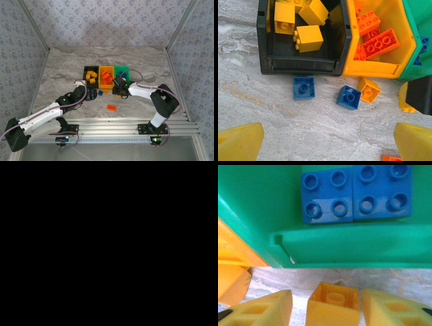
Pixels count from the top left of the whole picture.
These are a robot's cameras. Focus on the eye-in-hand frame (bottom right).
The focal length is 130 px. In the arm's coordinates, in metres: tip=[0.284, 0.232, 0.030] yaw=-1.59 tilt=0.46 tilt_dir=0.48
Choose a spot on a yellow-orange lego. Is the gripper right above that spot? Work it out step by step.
Yellow-orange lego: at (333, 299)
Going straight down, the gripper lands at: (326, 295)
Error right in the picture ≈ 0.006 m
Error up in the picture ≈ 0.000 m
Picture right, in the arm's axes = (cos(yaw), sin(yaw)) = (cos(-1.59), sin(-1.59)) = (-0.019, -1.000)
Picture up, in the arm's axes = (-sin(yaw), cos(yaw)) = (1.000, -0.019)
Move = error right · picture right + error up · picture up = 0.006 · (-0.019, -1.000) + 0.000 · (1.000, -0.019) = (0.000, -0.006) m
Target = tip + move = (0.284, 0.232) + (0.000, -0.006) = (0.284, 0.226) m
Distance to move = √(0.000² + (-0.006)²) = 0.006 m
Lined up (within 0.02 m)? 0.006 < 0.02, so yes
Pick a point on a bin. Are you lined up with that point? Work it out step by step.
Bin: at (351, 249)
Going straight down, the gripper lands at: (326, 295)
Error right in the picture ≈ 0.018 m
Error up in the picture ≈ 0.035 m
Picture right, in the arm's axes = (cos(yaw), sin(yaw)) = (cos(-1.59), sin(-1.59)) = (-0.019, -1.000)
Picture up, in the arm's axes = (-sin(yaw), cos(yaw)) = (1.000, -0.019)
Move = error right · picture right + error up · picture up = 0.018 · (-0.019, -1.000) + 0.035 · (1.000, -0.019) = (0.035, -0.019) m
Target = tip + move = (0.284, 0.232) + (0.035, -0.019) = (0.319, 0.213) m
Distance to move = √(0.035² + (-0.019)²) = 0.040 m
Lined up (within 0.02 m)? 0.040 ≥ 0.02, so no
